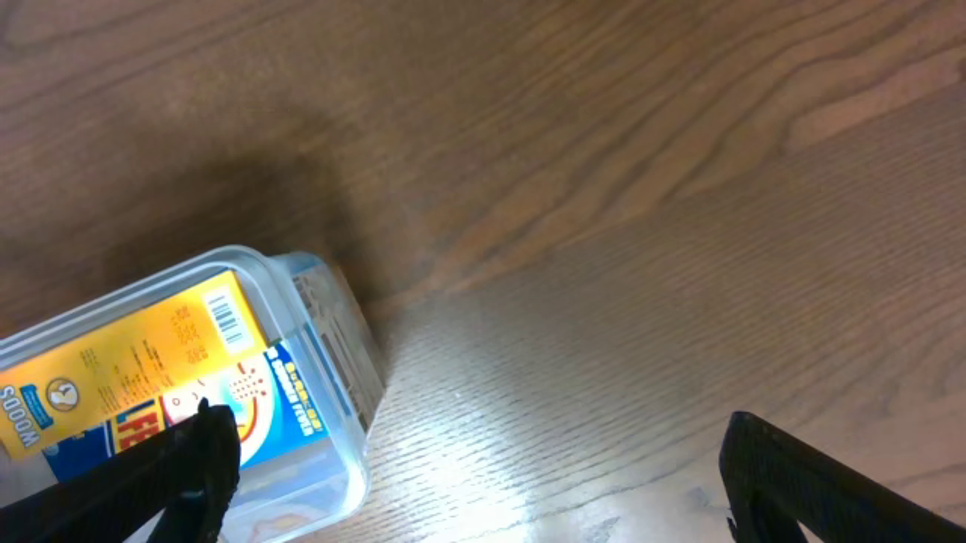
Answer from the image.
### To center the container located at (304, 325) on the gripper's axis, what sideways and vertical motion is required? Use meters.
Left: 0.083 m, down: 0.048 m

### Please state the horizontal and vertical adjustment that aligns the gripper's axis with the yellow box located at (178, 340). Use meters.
Left: 0.135 m, down: 0.048 m

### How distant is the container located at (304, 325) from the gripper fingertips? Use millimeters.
About 158 mm

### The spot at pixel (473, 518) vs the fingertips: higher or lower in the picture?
Lower

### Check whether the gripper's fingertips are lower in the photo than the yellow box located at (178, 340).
Yes

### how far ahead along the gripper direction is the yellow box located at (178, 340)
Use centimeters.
About 11.3 cm

